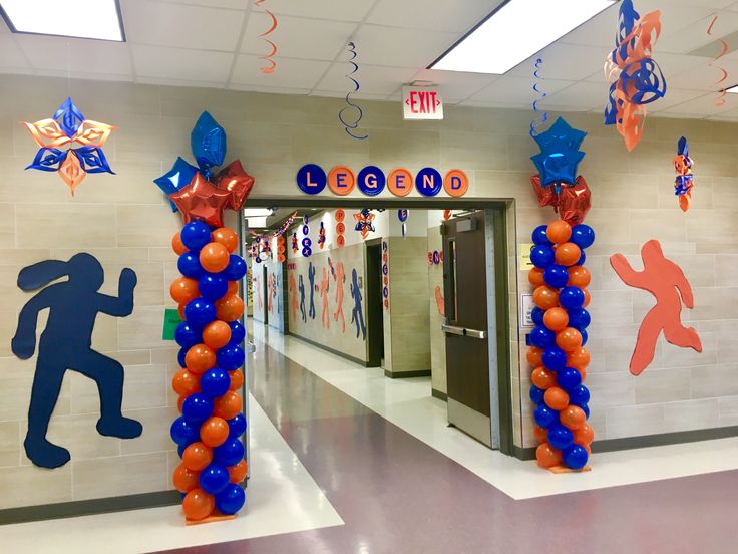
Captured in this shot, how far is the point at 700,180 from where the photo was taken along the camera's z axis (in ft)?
18.3

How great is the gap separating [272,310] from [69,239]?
16.1 m

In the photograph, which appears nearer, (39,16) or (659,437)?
(39,16)

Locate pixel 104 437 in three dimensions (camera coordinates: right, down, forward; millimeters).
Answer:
(-1817, 1100, 4070)

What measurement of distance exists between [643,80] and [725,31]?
1.68m

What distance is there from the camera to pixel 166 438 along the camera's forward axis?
4184mm

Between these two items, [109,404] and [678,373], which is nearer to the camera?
[109,404]

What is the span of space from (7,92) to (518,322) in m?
4.15

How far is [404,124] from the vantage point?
15.6 feet

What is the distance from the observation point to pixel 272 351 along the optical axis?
13.1 m

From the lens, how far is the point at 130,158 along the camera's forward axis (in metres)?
4.17

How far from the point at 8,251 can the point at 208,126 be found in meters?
1.55

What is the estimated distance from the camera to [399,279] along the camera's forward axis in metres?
9.31

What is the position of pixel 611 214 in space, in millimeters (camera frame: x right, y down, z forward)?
(2148, -556, 5250)

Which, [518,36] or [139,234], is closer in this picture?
[518,36]

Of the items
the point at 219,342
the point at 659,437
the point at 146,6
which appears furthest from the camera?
the point at 659,437

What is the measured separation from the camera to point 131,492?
13.4 feet

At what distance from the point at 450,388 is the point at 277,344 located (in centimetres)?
899

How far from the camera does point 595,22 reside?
338 cm

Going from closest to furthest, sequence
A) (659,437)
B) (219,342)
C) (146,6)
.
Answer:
(146,6)
(219,342)
(659,437)

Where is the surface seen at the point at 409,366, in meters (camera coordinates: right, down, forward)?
(0.63, 1.39, 9.17)

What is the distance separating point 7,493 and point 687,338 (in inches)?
220

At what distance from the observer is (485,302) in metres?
5.28
